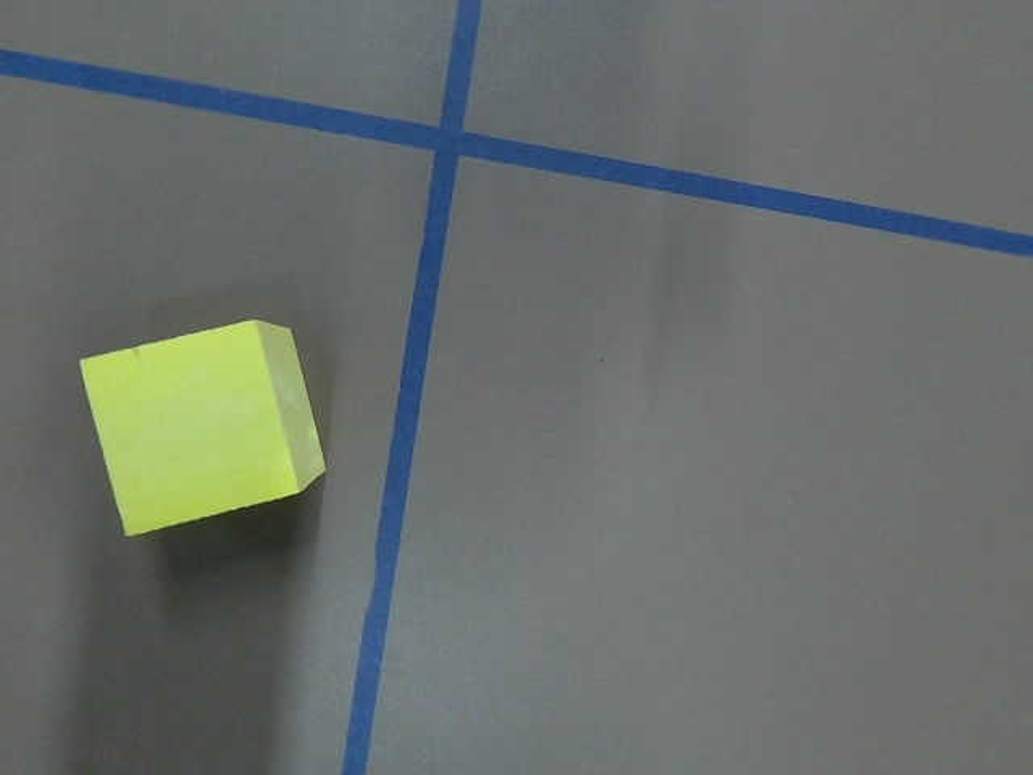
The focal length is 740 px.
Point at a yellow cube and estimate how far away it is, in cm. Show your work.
Position in the image: (202, 415)
Edge pixels: (102, 448), (307, 397)
Span in the image = sqrt((307 - 102)^2 + (448 - 397)^2) = 211 px
Real span ≈ 7.6 cm
Depth = focal length * real span / span in the image = 740 * 7.6 / 211 = 26.7 cm
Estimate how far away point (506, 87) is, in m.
0.321
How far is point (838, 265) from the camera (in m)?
0.340
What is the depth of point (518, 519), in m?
0.328
